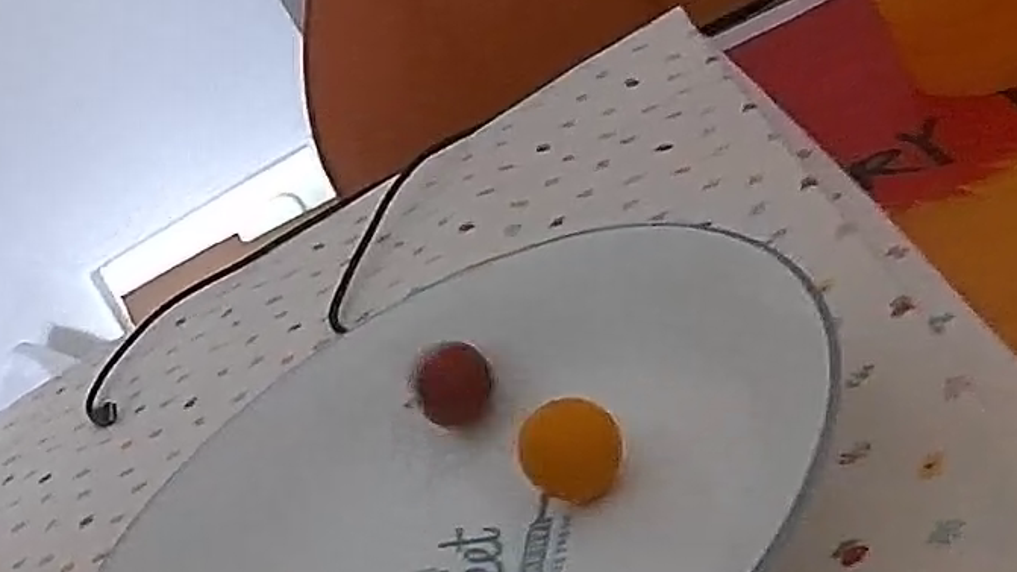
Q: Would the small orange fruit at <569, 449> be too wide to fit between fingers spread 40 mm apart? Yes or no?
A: no
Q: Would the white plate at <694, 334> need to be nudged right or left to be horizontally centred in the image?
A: left
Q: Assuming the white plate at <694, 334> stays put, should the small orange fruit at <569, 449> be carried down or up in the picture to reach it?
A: up
